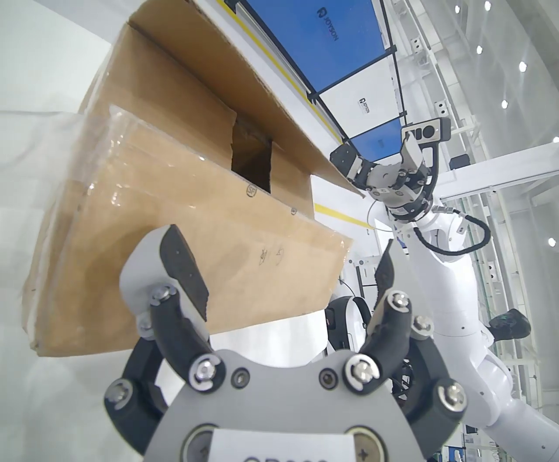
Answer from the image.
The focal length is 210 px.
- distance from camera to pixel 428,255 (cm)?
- Approximately 34.5cm
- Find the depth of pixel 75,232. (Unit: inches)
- Approximately 3.3in
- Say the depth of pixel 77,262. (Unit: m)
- Approximately 0.086m
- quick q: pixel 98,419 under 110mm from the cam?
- No
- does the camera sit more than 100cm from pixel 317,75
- Yes
